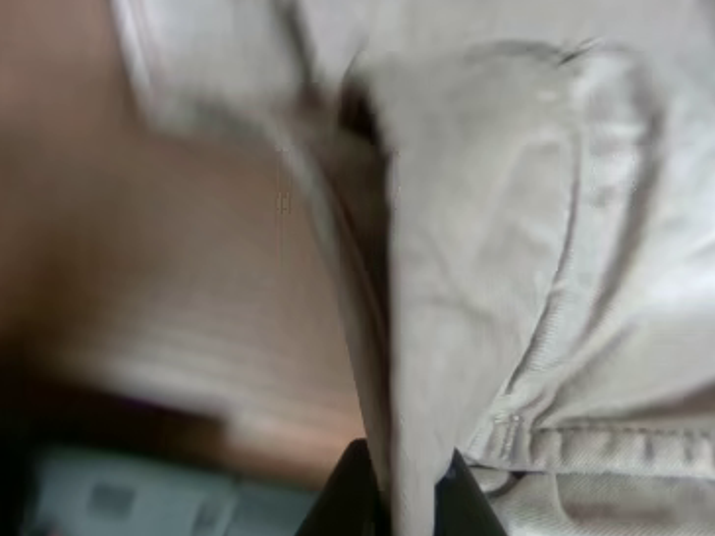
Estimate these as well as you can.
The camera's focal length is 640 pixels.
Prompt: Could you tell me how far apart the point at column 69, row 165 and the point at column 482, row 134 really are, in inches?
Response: Roughly 6.0 in in a straight line.

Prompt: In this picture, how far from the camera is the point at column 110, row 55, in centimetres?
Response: It's about 23.0 cm away.

